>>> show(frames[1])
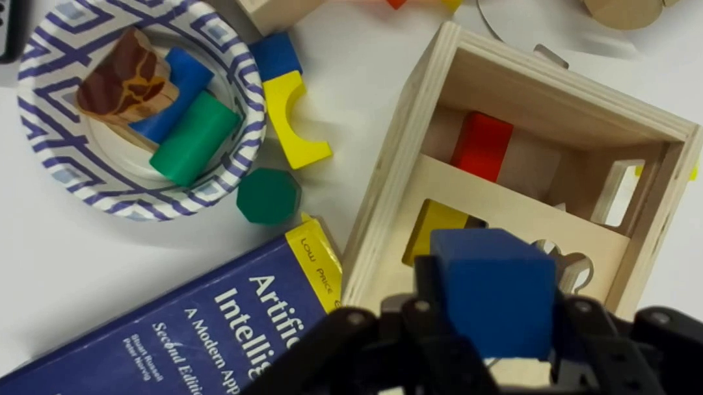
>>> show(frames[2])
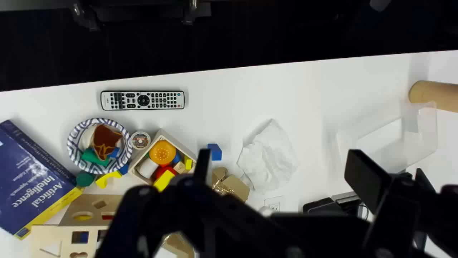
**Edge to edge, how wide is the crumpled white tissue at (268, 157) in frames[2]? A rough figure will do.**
That'd be about 0.18 m.

